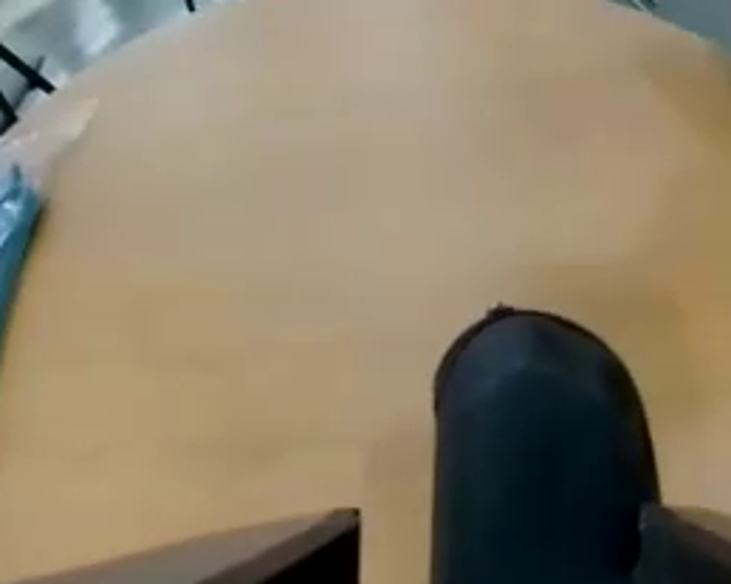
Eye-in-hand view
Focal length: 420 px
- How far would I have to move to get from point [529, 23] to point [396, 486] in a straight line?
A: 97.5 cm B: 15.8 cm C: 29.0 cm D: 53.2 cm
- C: 29.0 cm
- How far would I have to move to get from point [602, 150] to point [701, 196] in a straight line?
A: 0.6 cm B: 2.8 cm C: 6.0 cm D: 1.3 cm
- C: 6.0 cm
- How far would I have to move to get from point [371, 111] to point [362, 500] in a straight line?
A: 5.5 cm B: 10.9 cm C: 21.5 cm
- C: 21.5 cm
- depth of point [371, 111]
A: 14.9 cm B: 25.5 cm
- B: 25.5 cm
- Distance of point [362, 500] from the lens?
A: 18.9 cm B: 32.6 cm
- A: 18.9 cm
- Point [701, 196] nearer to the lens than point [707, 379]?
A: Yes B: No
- B: No
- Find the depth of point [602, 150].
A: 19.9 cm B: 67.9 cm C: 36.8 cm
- A: 19.9 cm
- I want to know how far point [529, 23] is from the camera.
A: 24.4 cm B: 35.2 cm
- A: 24.4 cm
